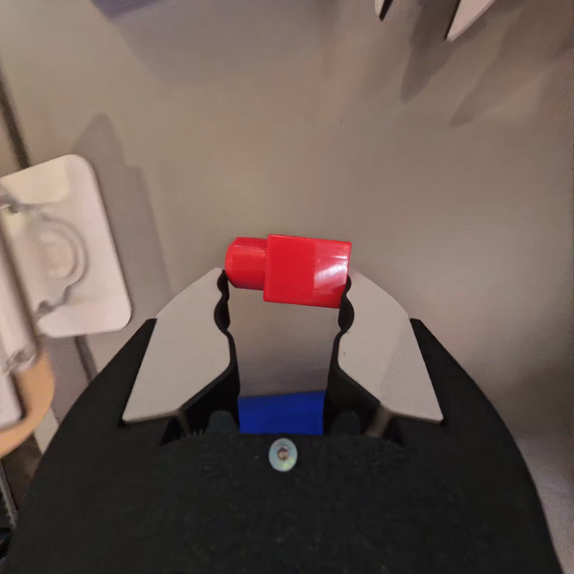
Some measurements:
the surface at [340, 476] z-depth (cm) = 4.6
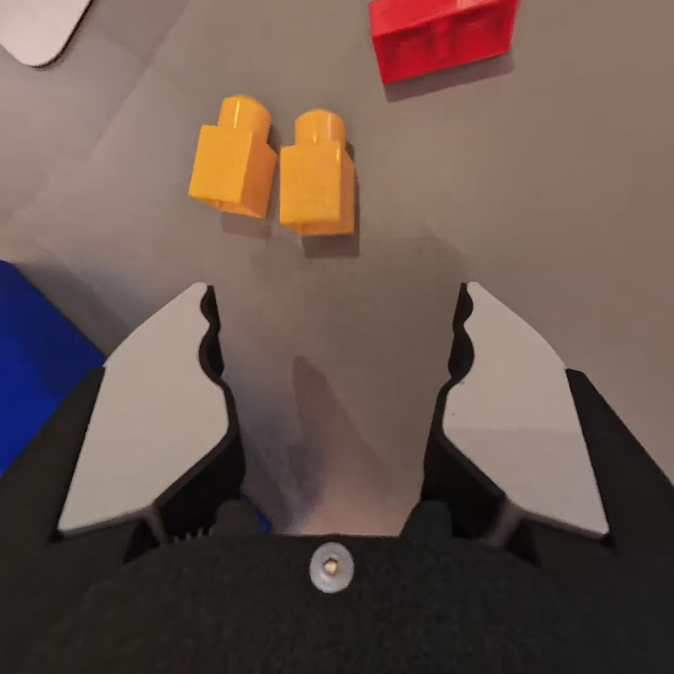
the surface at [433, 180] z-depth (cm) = 19.0
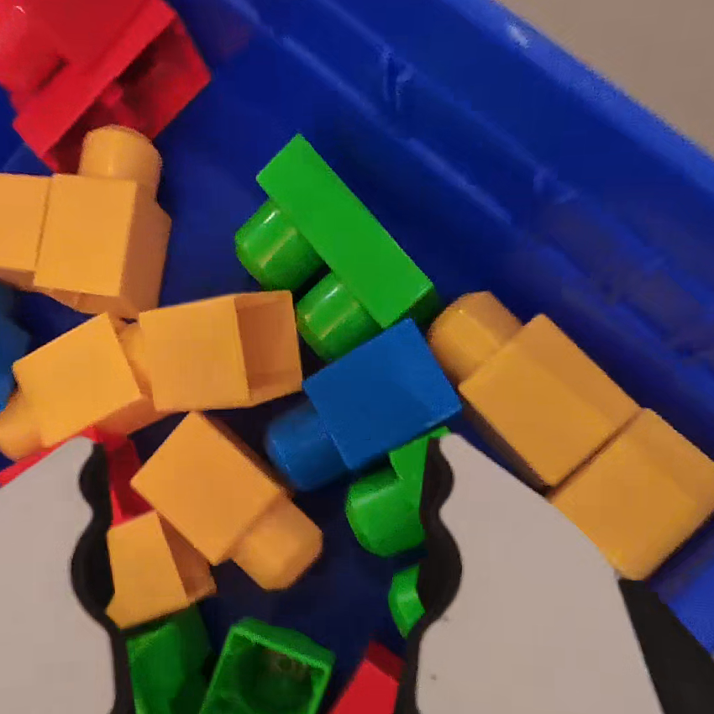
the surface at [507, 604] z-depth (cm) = 8.4
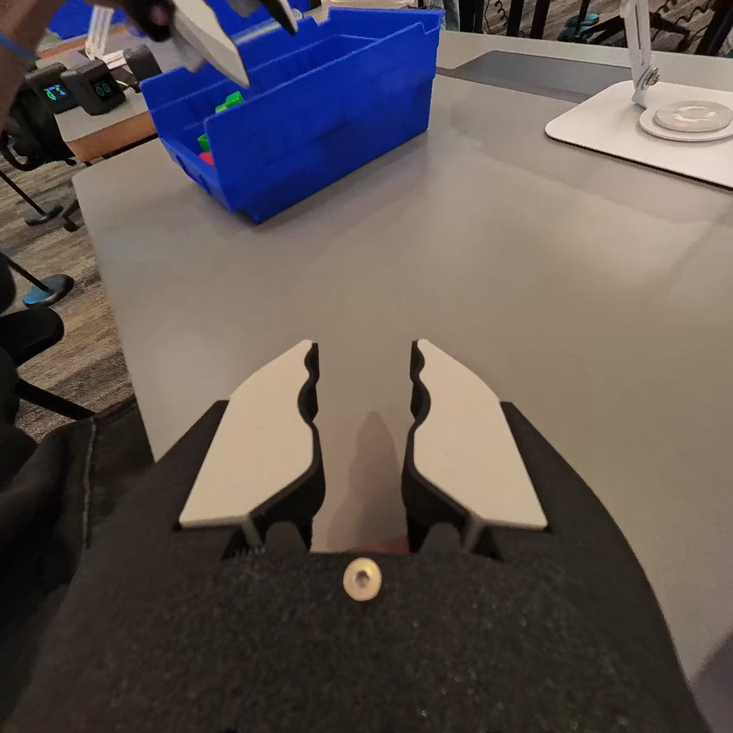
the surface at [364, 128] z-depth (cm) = 34.6
